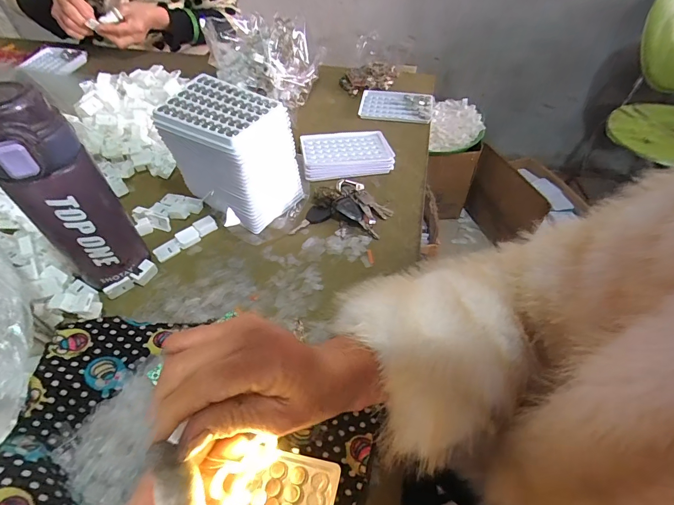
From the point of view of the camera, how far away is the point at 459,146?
1.237 metres

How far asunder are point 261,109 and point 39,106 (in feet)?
0.634

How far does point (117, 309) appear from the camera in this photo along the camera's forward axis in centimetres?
38.3

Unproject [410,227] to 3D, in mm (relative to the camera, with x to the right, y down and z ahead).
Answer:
(94, -32, 455)

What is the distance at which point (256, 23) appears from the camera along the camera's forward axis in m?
0.707

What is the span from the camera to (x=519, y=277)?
295mm

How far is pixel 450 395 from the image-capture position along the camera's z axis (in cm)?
25.4

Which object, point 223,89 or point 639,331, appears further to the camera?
point 223,89

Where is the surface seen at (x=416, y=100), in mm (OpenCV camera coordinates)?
(145, -277, 648)

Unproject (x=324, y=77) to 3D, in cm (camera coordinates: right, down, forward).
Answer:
(-2.4, -34.9, 71.2)

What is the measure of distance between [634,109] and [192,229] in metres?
1.365

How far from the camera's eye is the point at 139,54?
0.869 metres

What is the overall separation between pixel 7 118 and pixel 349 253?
32.1 centimetres

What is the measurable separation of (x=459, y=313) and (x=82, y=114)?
24.82 inches

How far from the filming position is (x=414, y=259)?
420 millimetres

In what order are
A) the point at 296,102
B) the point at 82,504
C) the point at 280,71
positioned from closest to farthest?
the point at 82,504, the point at 280,71, the point at 296,102

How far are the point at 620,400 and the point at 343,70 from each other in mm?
738

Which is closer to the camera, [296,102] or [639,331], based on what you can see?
[639,331]

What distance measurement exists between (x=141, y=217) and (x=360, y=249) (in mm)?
285

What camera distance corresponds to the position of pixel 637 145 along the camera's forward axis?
42.07 inches

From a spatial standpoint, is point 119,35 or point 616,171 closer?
point 119,35

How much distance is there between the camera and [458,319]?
0.277 meters

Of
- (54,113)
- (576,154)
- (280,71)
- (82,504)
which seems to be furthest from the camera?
(576,154)
